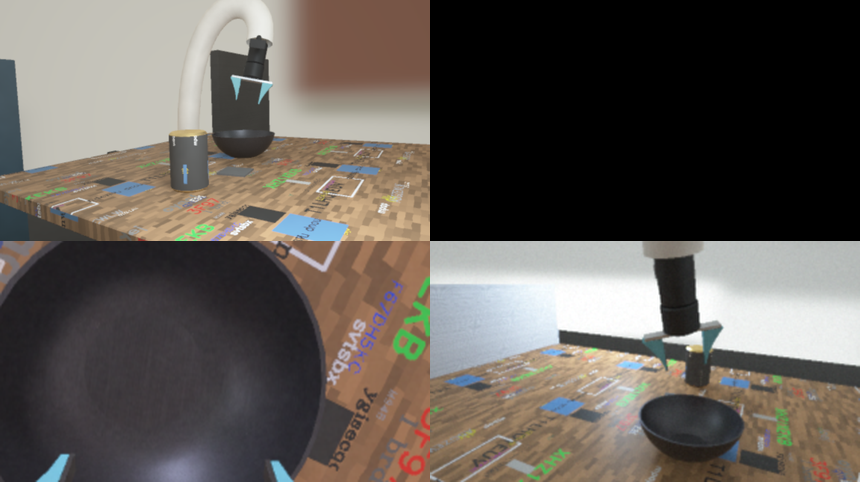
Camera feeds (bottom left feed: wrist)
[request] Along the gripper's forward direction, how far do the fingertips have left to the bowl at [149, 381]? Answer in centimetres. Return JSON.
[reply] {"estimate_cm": 14.6}
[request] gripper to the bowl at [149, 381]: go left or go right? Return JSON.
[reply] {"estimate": "left"}
